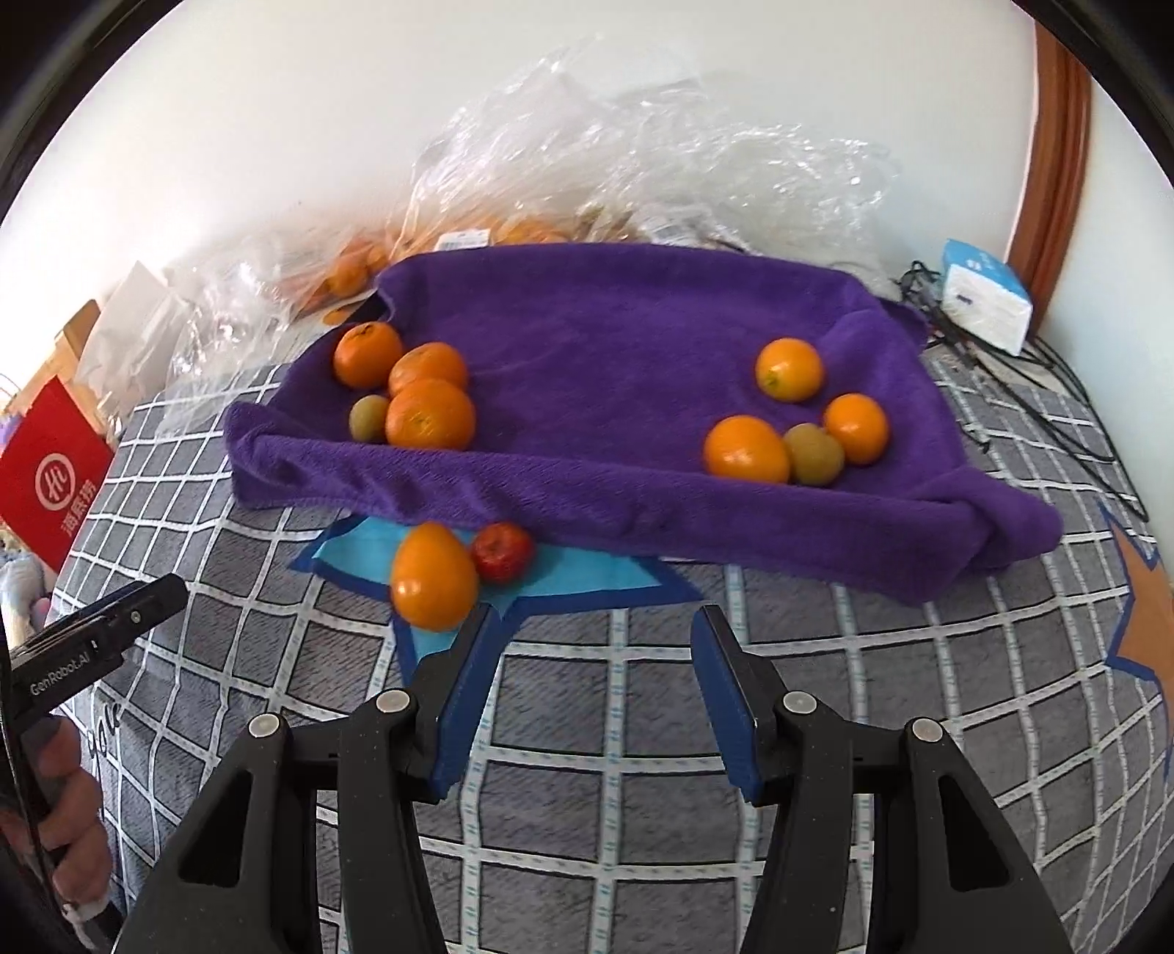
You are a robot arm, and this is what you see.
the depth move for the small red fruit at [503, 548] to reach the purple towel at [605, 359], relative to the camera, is farther
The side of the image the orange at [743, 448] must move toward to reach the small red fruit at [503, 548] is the left.
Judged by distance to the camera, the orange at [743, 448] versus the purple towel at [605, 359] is closer.
